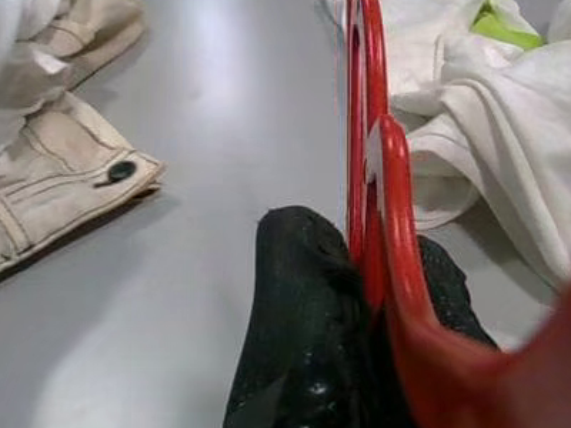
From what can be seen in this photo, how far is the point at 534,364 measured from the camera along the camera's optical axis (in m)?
0.060

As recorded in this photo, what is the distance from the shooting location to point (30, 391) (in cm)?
22.6

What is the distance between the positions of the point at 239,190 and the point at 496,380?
0.269m

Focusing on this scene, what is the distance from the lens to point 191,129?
1.252 ft

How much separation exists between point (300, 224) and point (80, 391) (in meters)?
0.173

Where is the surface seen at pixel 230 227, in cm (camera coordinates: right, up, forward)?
(-2.8, -0.7, 29.8)

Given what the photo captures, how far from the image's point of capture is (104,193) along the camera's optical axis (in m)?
0.296

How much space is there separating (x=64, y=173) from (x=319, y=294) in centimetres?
26.4

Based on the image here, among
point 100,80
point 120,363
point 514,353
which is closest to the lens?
point 514,353

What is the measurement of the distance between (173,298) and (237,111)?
6.97 inches

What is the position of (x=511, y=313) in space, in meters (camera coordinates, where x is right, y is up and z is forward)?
(0.098, -0.043, 0.247)

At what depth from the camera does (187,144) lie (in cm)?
36.6

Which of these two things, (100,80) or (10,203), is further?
(100,80)

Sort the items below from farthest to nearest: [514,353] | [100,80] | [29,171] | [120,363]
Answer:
[100,80]
[29,171]
[120,363]
[514,353]

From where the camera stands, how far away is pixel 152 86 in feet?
1.430

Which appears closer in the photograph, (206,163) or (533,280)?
(533,280)

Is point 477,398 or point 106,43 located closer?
point 477,398

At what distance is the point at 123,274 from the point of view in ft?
0.898

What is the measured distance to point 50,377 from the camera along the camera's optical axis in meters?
0.230

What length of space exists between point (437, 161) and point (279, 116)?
0.156 meters

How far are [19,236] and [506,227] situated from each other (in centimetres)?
22.2

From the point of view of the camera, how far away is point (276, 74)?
0.446 m

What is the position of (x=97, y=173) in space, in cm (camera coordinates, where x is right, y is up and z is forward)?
(-9.9, 2.1, 31.1)
